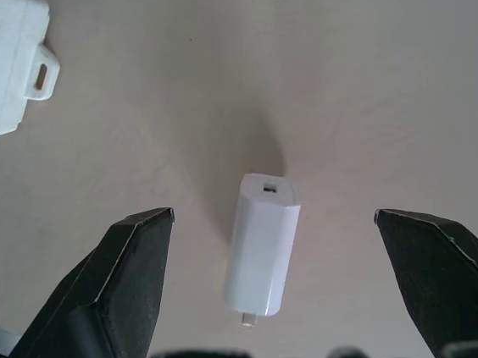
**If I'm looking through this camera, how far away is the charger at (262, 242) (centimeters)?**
Roughly 12.3 cm

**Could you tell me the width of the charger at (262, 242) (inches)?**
Roughly 0.9 in

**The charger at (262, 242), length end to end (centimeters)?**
Roughly 6.5 cm

